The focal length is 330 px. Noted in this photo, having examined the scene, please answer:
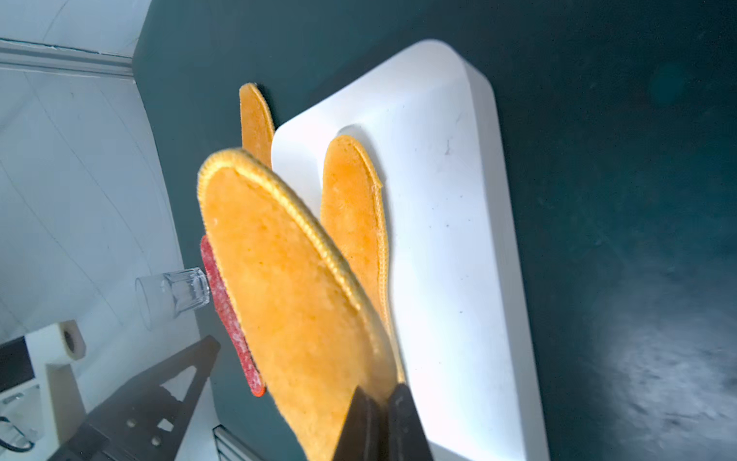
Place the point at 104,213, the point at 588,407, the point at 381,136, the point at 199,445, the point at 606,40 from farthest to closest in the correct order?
the point at 199,445 → the point at 104,213 → the point at 381,136 → the point at 588,407 → the point at 606,40

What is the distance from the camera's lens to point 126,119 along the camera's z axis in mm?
658

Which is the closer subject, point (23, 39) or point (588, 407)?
point (588, 407)

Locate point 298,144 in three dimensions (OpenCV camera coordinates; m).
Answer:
(-0.059, -0.068, 0.274)

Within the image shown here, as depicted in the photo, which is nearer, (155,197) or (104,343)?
(104,343)

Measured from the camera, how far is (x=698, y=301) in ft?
0.449

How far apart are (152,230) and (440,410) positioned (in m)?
0.667

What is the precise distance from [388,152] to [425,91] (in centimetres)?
4.7

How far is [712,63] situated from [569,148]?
55mm

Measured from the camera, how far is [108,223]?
24.76 inches

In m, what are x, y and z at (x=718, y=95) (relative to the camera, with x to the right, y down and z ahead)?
(0.136, -0.049, 0.123)

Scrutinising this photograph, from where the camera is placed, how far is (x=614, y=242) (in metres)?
0.154

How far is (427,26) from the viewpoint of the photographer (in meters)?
0.202

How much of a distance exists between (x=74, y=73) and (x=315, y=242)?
0.808m

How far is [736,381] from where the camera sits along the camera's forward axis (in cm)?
13.3

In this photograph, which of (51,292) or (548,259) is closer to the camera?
(548,259)

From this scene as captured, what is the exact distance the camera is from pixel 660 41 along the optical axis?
0.434 ft

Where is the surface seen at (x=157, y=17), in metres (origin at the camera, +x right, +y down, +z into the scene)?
(-0.346, -0.326, 0.530)

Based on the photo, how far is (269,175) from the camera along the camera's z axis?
10.2cm

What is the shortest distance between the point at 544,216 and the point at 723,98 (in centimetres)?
7.7

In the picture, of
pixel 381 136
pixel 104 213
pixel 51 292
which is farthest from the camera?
pixel 104 213

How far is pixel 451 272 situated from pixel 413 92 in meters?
0.113

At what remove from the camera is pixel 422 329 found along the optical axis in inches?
9.38
